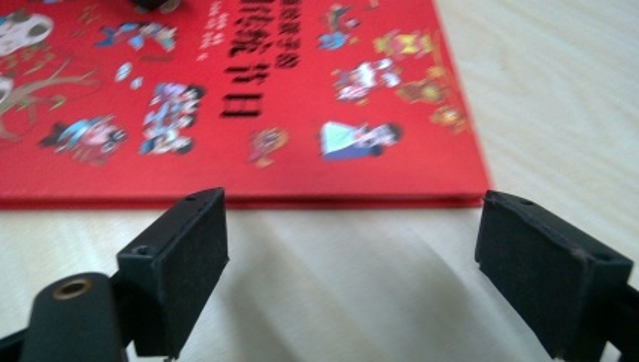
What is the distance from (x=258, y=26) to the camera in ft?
0.544

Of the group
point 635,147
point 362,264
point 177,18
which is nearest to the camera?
point 362,264

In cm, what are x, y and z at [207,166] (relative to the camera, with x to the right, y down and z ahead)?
(-3.8, -0.5, 11.2)

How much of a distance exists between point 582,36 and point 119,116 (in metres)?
0.230

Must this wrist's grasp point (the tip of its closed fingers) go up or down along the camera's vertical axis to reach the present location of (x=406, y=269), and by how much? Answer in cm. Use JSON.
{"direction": "down", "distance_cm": 2.3}

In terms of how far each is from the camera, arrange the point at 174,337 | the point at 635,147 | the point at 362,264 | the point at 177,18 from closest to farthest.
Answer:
1. the point at 174,337
2. the point at 362,264
3. the point at 635,147
4. the point at 177,18

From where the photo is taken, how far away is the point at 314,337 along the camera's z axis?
3.95 inches

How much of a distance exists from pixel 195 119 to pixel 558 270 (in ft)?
0.428

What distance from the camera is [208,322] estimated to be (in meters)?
0.102

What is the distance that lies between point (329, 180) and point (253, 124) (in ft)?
0.132

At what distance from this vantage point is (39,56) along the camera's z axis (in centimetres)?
15.7

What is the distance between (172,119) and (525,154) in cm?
14.7

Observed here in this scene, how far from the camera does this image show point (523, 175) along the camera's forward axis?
12.9 cm

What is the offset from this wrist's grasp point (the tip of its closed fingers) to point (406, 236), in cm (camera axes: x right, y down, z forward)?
(2.2, 1.3, 0.4)

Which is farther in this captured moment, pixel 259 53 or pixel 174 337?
pixel 259 53

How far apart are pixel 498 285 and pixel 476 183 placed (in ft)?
0.167

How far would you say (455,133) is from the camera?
13.4cm

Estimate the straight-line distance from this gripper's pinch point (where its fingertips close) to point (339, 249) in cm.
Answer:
1.7

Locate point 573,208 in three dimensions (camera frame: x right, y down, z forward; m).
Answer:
(0.095, 0.011, 0.121)

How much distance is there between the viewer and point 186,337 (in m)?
0.067

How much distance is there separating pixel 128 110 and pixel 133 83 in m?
0.016

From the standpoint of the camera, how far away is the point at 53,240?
0.114 metres

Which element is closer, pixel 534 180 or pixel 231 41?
pixel 534 180

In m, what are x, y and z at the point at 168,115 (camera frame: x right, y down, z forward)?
(-0.064, -0.028, 0.139)

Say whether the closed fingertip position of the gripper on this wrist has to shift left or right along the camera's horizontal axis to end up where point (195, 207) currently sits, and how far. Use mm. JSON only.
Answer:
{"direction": "left", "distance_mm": 37}

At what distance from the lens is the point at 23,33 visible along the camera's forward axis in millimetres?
165

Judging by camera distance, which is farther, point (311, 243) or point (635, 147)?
point (635, 147)
